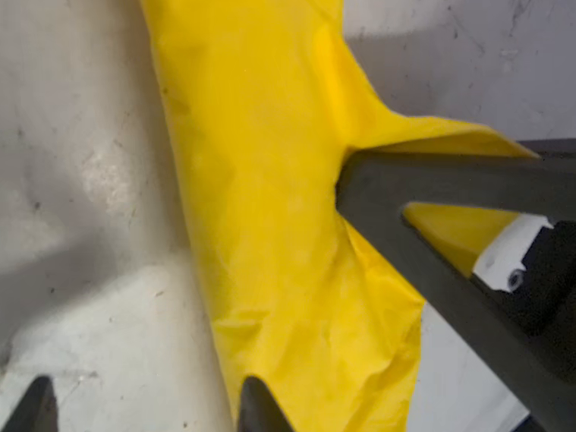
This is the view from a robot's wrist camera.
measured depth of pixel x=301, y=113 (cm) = 11.2
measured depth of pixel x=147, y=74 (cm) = 9.6
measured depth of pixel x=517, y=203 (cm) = 13.6
